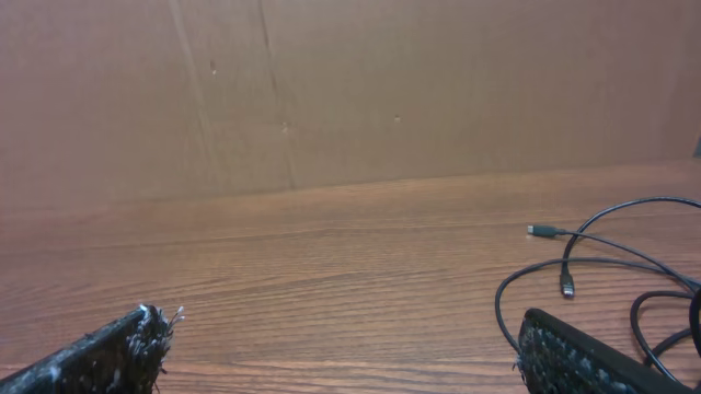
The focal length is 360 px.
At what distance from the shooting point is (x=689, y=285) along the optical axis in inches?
12.81

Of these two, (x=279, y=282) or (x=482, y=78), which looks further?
(x=482, y=78)

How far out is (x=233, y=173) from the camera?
0.66m

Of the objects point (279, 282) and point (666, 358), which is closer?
point (666, 358)

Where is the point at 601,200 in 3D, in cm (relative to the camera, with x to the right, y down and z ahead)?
(34.8, 0.7, 48.1)

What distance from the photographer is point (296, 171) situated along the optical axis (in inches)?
25.41

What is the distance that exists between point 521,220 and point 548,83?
0.23 metres

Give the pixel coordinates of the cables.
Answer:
(615, 262)

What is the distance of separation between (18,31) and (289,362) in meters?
0.70

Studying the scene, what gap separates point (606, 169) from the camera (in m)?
0.57

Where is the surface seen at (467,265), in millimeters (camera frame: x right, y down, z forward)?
(134, 78, 396)

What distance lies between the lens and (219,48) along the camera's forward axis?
1.859 ft

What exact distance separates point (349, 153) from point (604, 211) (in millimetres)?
374

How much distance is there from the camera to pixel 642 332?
11.45 inches

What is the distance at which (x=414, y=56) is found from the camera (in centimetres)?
54.6

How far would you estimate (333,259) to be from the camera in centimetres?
44.0

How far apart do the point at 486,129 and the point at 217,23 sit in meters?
0.46

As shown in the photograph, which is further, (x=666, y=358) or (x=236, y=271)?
(x=236, y=271)
